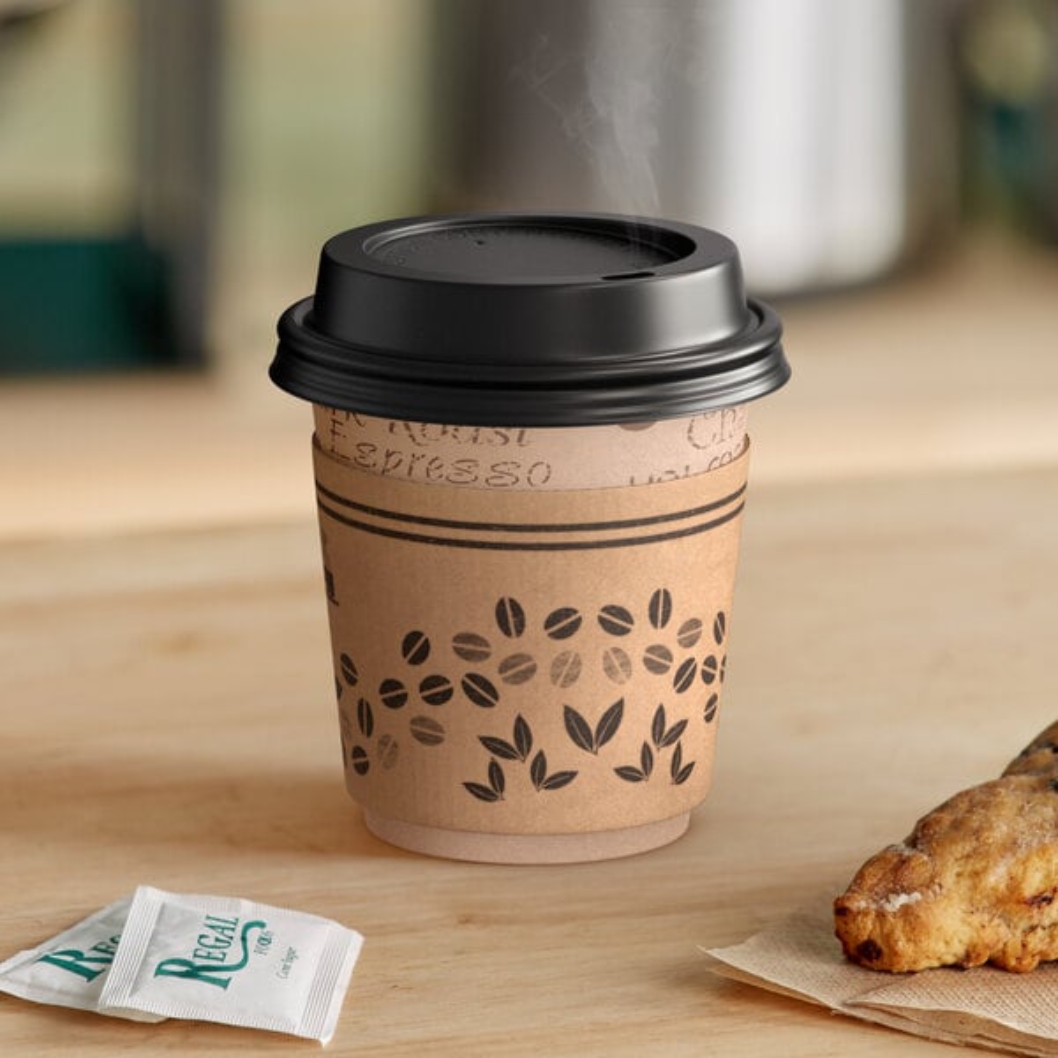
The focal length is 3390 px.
camera depth of the paper hot cup located at (x=528, y=529) = 60.0 cm
the white sugar packet located at (x=231, y=963) z distance from camera = 57.7 cm
depth of the black plastic lid = 58.6 cm
spatial distance the black plastic lid located at (x=528, y=323) to the paper hot cup located at (x=528, y=529) = 3.8 cm
